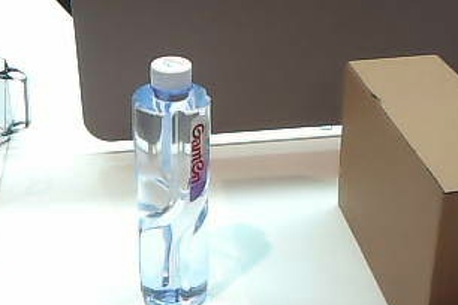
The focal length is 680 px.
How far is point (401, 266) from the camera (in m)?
0.567
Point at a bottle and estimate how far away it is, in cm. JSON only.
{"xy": [171, 106], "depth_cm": 52.0}
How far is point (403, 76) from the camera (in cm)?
63.6
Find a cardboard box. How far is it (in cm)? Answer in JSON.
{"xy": [454, 207], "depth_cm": 47.5}
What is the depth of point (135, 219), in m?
0.744
